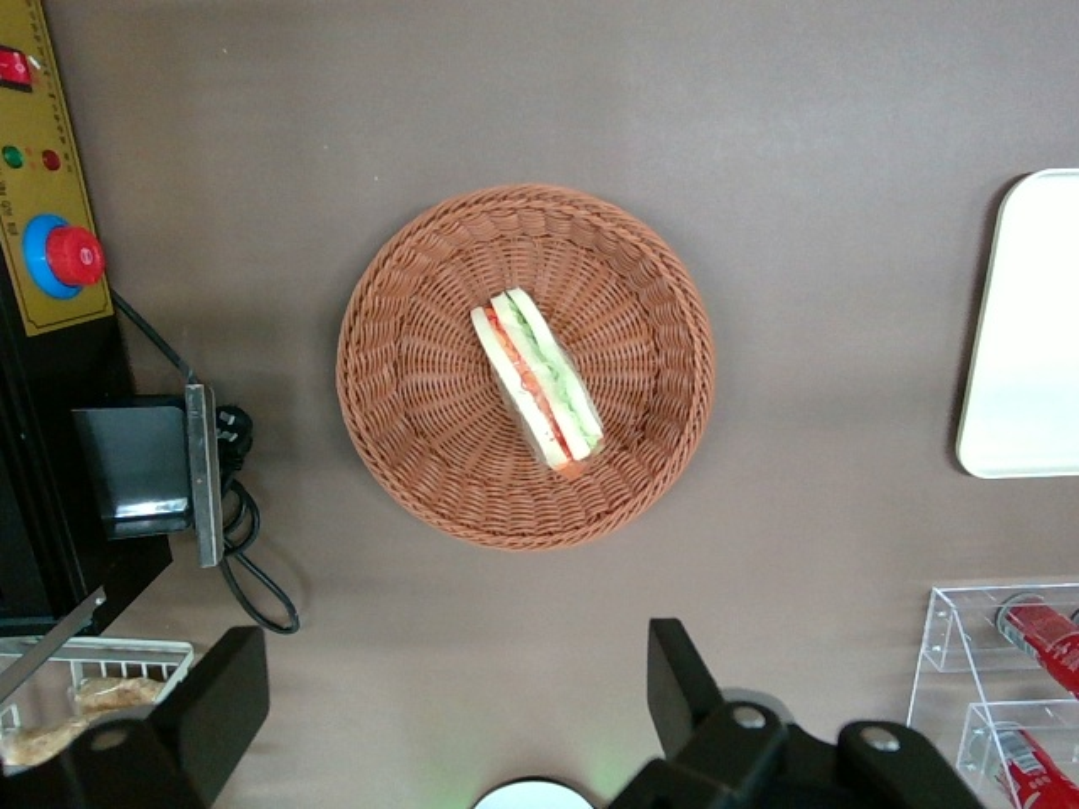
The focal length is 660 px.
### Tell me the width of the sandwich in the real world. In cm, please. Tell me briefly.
Best guess: 5.1 cm.

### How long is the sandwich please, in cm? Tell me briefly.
About 15.0 cm, I think.

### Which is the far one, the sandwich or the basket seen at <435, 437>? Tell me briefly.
The basket, by depth.

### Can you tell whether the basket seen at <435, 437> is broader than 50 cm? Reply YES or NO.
NO.

